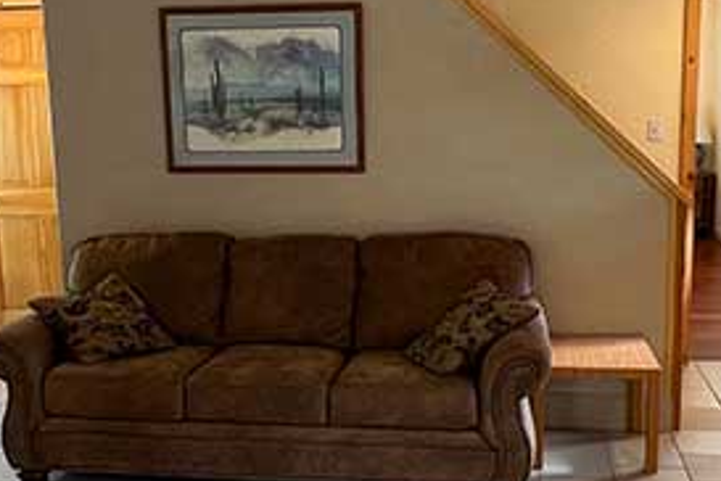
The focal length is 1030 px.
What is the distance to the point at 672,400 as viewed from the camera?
466 cm

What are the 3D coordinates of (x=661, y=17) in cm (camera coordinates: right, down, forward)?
(162, -120, 553)

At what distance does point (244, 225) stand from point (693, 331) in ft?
10.0

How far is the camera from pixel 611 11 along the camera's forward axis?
558cm

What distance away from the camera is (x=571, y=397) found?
4713 millimetres

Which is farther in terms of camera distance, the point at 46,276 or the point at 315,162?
the point at 46,276

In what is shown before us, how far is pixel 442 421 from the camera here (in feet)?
12.6

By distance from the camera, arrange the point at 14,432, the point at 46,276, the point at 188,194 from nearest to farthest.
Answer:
the point at 14,432 < the point at 188,194 < the point at 46,276

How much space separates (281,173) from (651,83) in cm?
219

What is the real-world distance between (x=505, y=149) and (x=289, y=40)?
110 cm

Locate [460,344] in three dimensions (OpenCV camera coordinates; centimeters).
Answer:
(39, 40, 398)

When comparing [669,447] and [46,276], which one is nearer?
[669,447]

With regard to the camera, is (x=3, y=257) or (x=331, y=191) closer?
(x=331, y=191)

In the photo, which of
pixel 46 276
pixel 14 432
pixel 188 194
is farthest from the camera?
pixel 46 276

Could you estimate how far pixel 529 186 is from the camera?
183 inches

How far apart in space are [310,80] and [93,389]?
1694 millimetres

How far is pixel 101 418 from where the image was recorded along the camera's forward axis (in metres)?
4.05

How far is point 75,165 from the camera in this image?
4947 millimetres

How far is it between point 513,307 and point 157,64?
6.69ft

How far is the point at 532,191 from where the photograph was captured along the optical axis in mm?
4661

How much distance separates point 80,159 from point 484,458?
7.98ft

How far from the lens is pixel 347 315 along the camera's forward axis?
448 cm

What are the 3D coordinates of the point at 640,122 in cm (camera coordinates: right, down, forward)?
(155, -65, 568)
